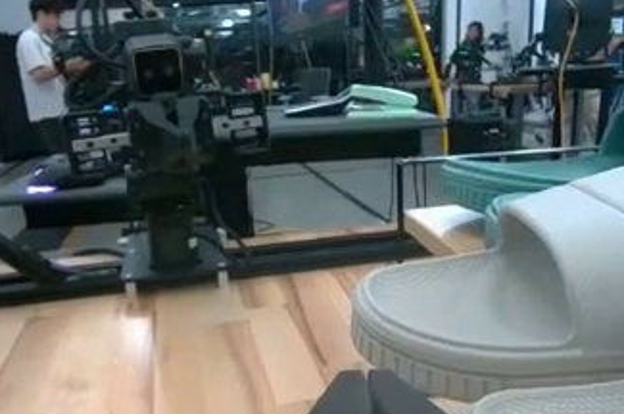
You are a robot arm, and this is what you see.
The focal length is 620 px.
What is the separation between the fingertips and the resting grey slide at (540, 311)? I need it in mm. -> approx 99 millimetres
